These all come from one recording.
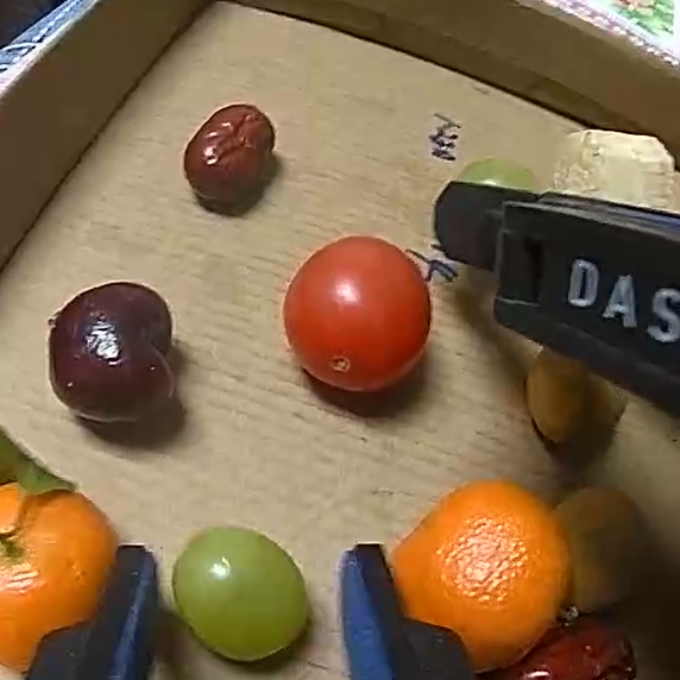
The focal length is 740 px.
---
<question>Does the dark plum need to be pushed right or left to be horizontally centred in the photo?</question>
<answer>right</answer>
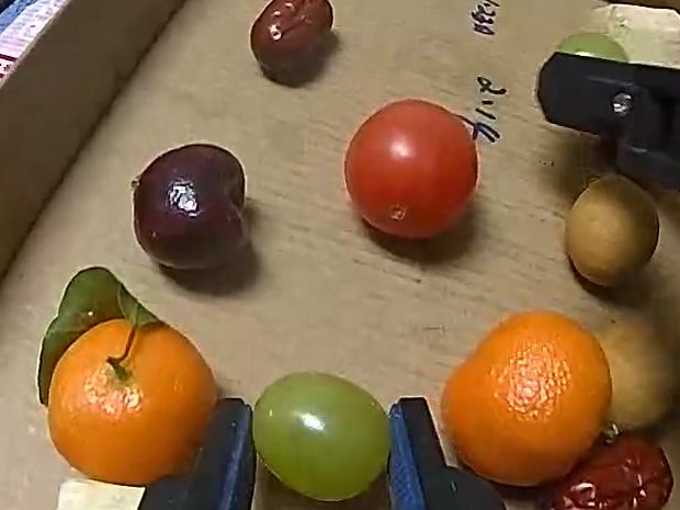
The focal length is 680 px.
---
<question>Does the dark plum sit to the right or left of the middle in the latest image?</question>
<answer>left</answer>
